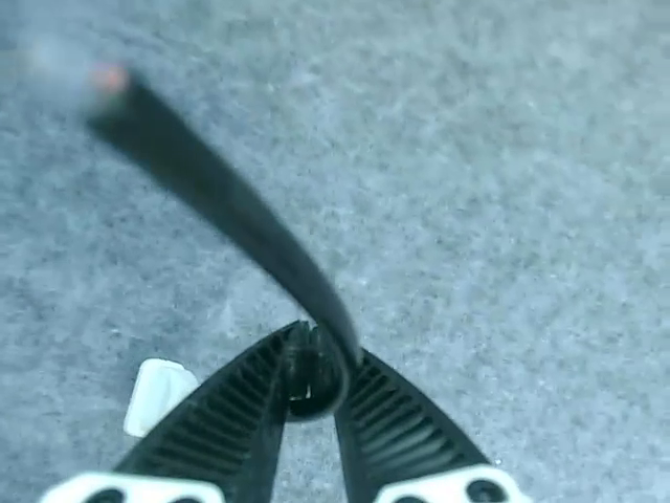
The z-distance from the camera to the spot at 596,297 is 0.180 m.
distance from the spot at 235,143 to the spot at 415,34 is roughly 0.071 m
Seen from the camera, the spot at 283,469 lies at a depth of 0.168 m.
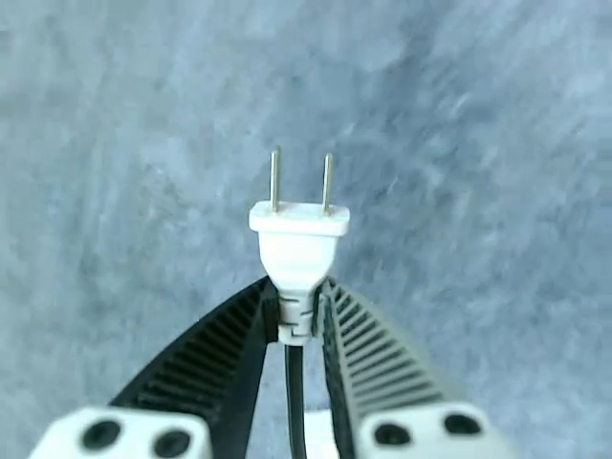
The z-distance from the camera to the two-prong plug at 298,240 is 0.117 m.
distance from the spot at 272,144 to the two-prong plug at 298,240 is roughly 0.045 m
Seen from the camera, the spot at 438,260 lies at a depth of 0.161 m.
